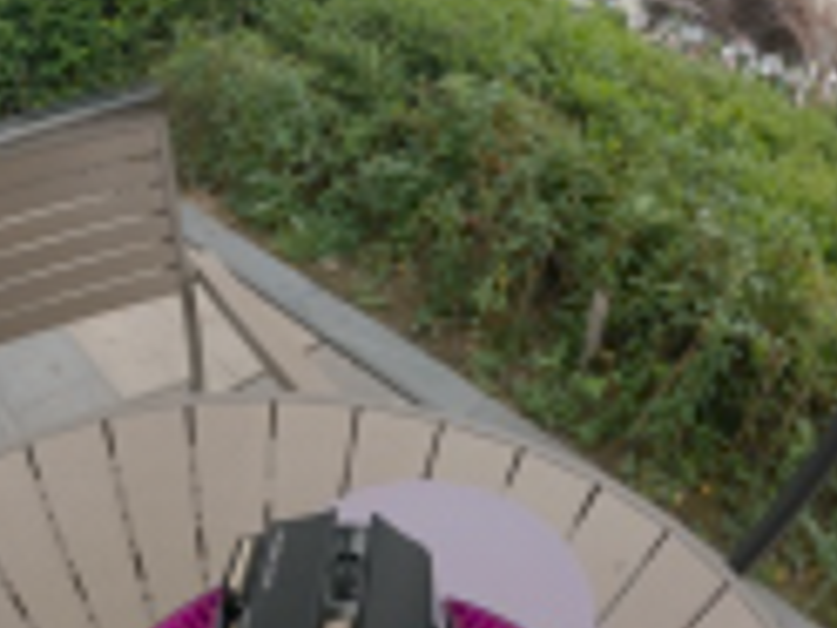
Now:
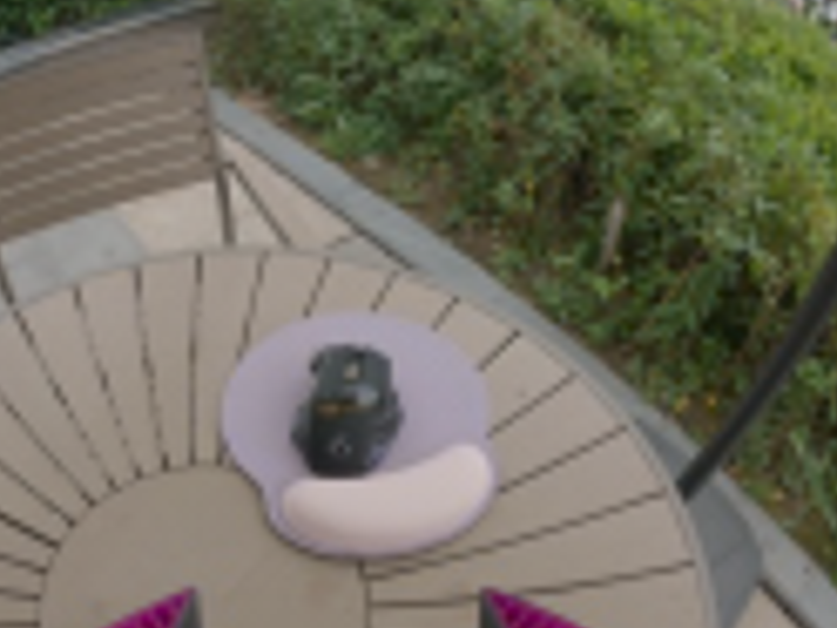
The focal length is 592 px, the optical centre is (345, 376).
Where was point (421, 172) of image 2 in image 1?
[383, 272]
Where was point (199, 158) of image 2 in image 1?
[162, 269]
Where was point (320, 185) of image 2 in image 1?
[278, 291]
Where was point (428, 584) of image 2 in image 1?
out of view
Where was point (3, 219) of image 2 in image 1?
out of view
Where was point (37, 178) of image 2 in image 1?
out of view
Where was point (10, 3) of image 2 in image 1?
out of view
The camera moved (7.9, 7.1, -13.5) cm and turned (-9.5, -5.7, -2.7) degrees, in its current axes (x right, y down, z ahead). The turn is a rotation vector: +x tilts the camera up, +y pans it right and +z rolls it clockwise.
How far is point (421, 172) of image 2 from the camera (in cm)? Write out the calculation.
In image 1: (383, 272)
Lens distortion: too large to triangulate
Depth by eye ≈ 206.7 cm
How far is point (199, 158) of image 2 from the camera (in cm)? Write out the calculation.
In image 1: (162, 269)
Lens distortion: too large to triangulate
Depth by eye ≈ 102.5 cm
